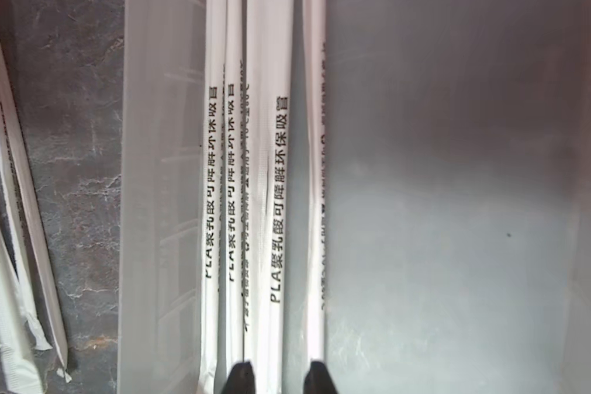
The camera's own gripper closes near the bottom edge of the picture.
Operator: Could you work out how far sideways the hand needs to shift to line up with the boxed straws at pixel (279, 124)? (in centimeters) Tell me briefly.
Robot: Something like 0.1 cm right.
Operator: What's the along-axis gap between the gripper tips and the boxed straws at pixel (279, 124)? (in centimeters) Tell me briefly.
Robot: Approximately 10.9 cm.
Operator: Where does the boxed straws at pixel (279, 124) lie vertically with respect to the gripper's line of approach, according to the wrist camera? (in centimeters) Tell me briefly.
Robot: 2.2 cm up relative to the gripper axis.
